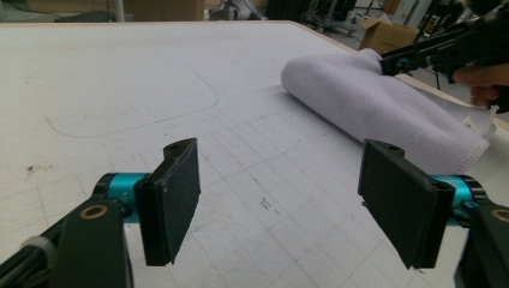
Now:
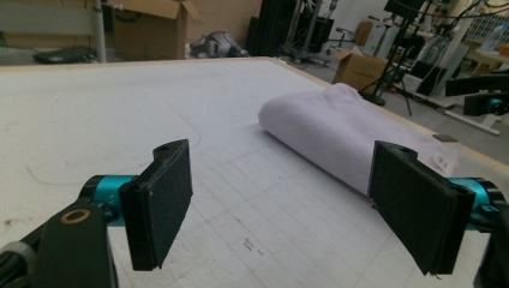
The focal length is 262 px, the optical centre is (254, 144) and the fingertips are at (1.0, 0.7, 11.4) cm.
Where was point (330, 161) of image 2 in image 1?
[355, 126]
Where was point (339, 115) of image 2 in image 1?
[364, 81]
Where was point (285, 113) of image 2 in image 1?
[307, 76]
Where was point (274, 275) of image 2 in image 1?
[290, 234]
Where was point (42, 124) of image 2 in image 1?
[61, 78]
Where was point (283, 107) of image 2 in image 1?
[306, 69]
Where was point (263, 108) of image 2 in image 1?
[285, 69]
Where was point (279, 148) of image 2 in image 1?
[300, 111]
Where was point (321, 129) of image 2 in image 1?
[346, 91]
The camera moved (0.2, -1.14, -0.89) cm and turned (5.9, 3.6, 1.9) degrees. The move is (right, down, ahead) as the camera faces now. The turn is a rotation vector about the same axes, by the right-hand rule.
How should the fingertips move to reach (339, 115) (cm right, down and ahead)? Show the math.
Match in image 1: (364, 81)
Lens distortion: small
Without the rotation = (364, 81) rotated by (-5.9, -3.6, -1.9) degrees = (342, 107)
Disparity in y = 107 - 115 = -8 px, too small to triangulate
Depth ≈ 31.1 cm
Right of the camera = (x - centre x) * depth / focal length = (339 - 254) * 31.1 / 262 = 10.1 cm
Down from the camera = (y - centre y) * depth / focal length = (115 - 144) * 31.1 / 262 = -3.4 cm
From the fingertips = (right, down, depth) - fingertips = (10.1, -3.4, 31.1) - (1.0, 0.7, 11.4) = (9.1, -4.1, 19.7) cm
Between the fingers? no
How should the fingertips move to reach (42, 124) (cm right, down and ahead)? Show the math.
Match in image 1: (61, 78)
Lens distortion: small
Without the rotation = (61, 78) rotated by (-5.9, -3.6, -1.9) degrees = (37, 110)
Disparity in y = 110 - 124 = -14 px
Pixels from centre = 110 - 144 = -34 px
Depth = (focal length * move down - pixels from centre * move ahead) / disparity = (262 * (-1.14) - (-34) * (-0.89)) / (-14) = (-298.68 - 30.26) / (-14) = -328.94 / (-14) = 23.5 cm
Right of the camera ≈ -19.3 cm
Down from the camera ≈ -1.8 cm
From the fingertips = (right, down, depth) - fingertips = (-19.3, -1.8, 23.5) - (1.0, 0.7, 11.4) = (-20.3, -2.5, 12.1) cm
Between the fingers? no
